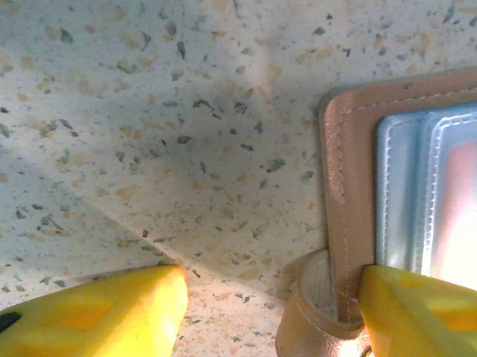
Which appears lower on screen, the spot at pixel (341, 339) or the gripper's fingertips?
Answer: the spot at pixel (341, 339)
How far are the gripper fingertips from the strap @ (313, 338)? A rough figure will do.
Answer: 2 centimeters
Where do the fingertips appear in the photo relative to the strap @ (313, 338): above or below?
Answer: above
